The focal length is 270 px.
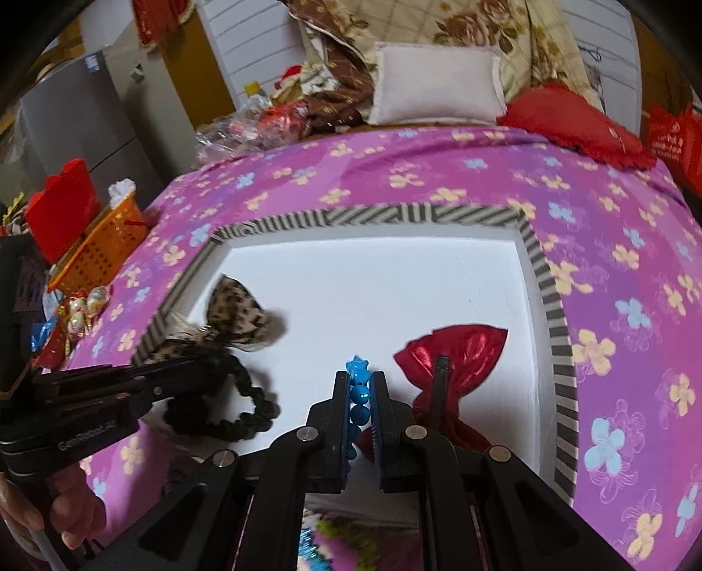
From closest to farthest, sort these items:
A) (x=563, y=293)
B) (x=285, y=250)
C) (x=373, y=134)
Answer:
(x=563, y=293) → (x=285, y=250) → (x=373, y=134)

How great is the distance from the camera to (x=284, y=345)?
199 millimetres

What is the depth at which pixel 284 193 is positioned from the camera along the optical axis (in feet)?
1.164

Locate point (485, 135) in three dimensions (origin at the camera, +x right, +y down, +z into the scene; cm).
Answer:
(22.0, -29.4, 33.8)

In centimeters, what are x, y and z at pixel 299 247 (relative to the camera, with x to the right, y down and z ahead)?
(-5.6, -6.7, 27.1)

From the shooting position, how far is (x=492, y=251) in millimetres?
207

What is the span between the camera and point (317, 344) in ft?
0.632

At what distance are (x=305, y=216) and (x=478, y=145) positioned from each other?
0.328m

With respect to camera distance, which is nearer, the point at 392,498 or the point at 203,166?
the point at 392,498

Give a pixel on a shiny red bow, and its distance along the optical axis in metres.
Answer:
(456, 351), 0.144 metres

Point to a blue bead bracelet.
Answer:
[358,367]

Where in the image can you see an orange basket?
[105, 237]

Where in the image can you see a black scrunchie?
(245, 412)

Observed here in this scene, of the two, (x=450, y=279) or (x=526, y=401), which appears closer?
(x=526, y=401)

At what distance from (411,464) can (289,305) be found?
0.178 m

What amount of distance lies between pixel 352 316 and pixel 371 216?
0.316ft

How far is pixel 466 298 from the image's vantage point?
186 mm

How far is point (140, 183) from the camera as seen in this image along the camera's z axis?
3.046 ft

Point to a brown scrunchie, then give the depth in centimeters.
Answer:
(237, 312), 18.1 centimeters

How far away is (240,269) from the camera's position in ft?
0.909

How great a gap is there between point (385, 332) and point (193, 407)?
143mm

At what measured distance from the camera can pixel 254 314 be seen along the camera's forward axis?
182mm
